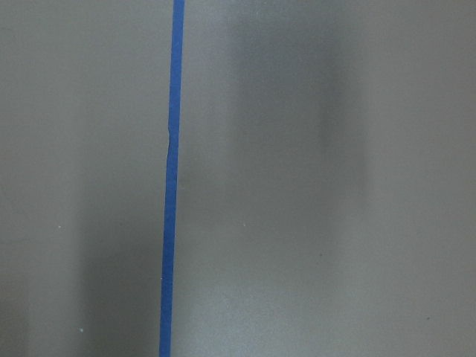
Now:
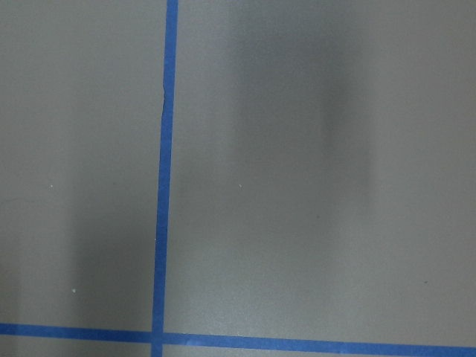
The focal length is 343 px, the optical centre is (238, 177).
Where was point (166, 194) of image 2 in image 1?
[172, 234]
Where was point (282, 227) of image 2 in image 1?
[286, 265]
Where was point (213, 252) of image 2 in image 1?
[218, 291]
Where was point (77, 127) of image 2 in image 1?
[84, 170]
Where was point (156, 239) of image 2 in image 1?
[162, 279]
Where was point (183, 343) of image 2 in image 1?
out of view
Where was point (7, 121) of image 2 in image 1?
[16, 165]
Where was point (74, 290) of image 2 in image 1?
[81, 329]
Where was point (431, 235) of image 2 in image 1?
[431, 271]
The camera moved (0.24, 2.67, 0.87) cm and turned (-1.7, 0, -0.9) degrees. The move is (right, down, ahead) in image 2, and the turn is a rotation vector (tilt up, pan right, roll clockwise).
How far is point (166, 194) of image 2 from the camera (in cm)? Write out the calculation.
Match in image 1: (172, 234)
Lens distortion: small
With the camera's turn undone = (172, 234) rotated by (1.7, 0, 0.9) degrees = (171, 223)
Parallax in y = 223 - 194 = 29 px
Pixels from centre = 223 - 177 = 46 px
Depth = (focal length * move down - pixels from centre * move ahead) / parallax = (343 * 2.67 - 46 * 0.87) / 29 = (915.81 - 40.02) / 29 = 875.79 / 29 = 30.2 cm
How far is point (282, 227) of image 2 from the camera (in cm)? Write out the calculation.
Match in image 1: (286, 265)
Lens distortion: small
With the camera's turn undone = (286, 265) rotated by (1.7, 0, 0.9) degrees = (284, 255)
Parallax in y = 255 - 227 = 28 px
Pixels from centre = 255 - 177 = 78 px
Depth = (focal length * move down - pixels from centre * move ahead) / parallax = (343 * 2.67 - 78 * 0.87) / 28 = (915.81 - 67.86) / 28 = 847.95 / 28 = 30.3 cm
